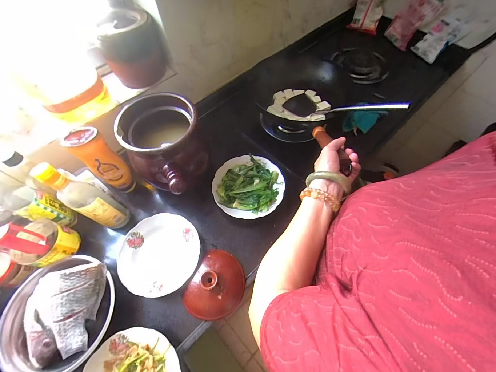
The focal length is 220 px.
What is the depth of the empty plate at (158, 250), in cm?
54.7
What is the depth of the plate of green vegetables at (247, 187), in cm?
62.6
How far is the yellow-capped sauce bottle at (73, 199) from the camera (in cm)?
50.5
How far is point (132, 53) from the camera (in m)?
0.547
